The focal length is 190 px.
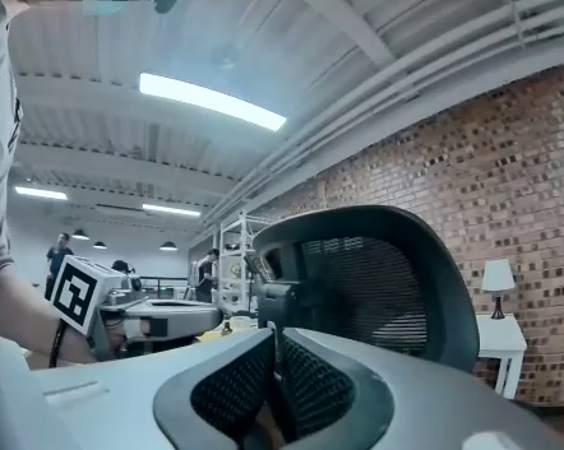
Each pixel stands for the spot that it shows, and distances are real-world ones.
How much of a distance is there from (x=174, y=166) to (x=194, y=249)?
2.72 m

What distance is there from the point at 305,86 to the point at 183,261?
532.2 cm

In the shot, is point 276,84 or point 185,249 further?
point 185,249

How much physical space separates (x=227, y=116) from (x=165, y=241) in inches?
167.55

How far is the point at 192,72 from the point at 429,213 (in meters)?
2.51

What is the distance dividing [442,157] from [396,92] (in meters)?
0.70

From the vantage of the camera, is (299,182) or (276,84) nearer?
(276,84)

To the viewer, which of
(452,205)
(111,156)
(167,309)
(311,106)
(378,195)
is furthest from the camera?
(111,156)

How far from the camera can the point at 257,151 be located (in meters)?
2.61

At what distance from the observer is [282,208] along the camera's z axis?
303.6cm

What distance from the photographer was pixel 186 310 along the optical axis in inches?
6.92

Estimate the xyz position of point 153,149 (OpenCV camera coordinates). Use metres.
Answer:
(-2.082, -1.255, 2.700)

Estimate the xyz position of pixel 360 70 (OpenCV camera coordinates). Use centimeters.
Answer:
(77.7, -153.3, 155.9)

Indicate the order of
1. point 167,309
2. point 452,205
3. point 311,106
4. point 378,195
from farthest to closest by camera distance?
1. point 311,106
2. point 378,195
3. point 452,205
4. point 167,309

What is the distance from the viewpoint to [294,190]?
2854mm

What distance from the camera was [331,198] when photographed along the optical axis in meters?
2.23

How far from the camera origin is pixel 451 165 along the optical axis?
1.21 m

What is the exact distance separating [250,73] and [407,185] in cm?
181.5

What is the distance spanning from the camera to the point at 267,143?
261.7 cm

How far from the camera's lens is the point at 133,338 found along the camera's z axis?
5.70 inches

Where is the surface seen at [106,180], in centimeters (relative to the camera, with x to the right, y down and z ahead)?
(-395.1, -106.3, 339.8)

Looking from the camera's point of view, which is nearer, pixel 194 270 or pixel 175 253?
pixel 194 270

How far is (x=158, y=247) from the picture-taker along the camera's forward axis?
15.930 feet
